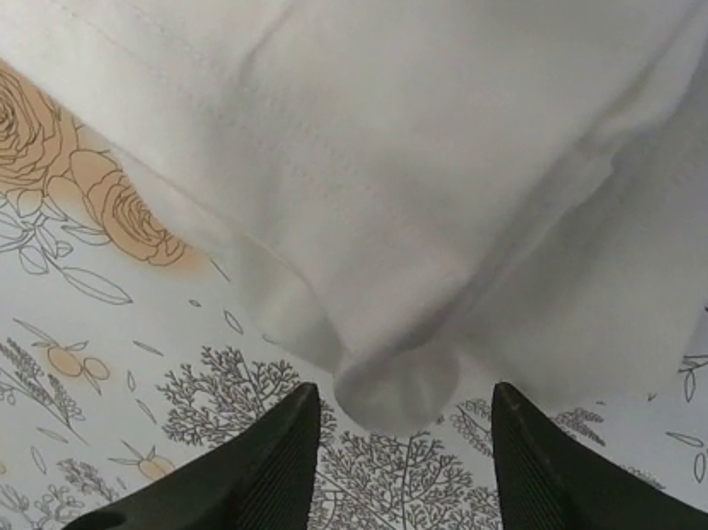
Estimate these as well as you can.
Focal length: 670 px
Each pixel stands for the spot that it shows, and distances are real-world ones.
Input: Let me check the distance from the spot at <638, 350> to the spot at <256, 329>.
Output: 0.096 meters
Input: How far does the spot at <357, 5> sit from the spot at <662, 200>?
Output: 0.067 meters
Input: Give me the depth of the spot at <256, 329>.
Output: 0.179 meters
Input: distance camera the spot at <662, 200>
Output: 0.125 meters
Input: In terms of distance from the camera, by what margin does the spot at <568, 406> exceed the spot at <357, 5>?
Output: 0.050 meters
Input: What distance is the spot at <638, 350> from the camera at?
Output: 0.143 meters
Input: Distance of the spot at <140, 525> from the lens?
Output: 0.073 meters
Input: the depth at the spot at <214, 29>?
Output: 0.118 meters
